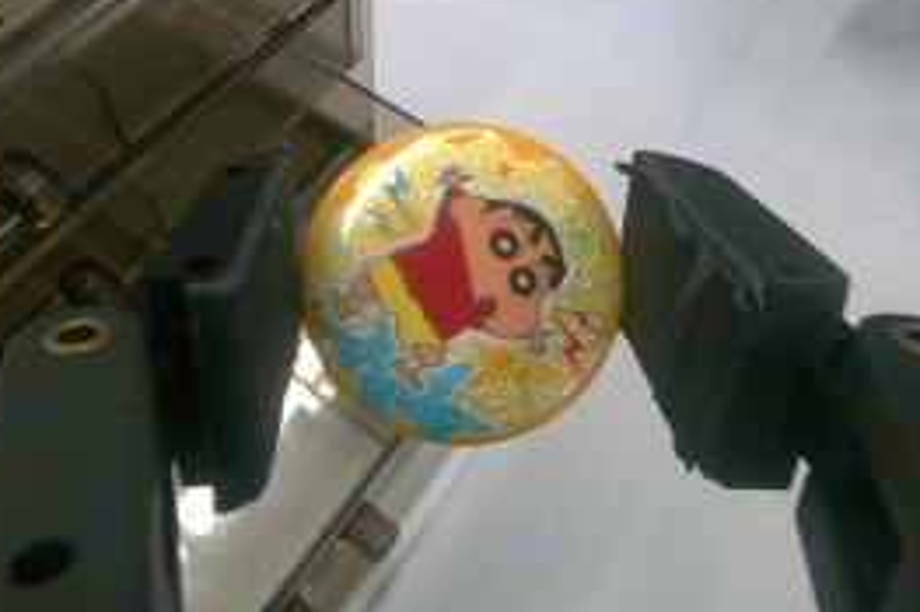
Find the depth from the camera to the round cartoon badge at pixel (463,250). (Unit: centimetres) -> It's about 9.8 cm away.
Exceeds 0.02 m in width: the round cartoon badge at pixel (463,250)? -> yep
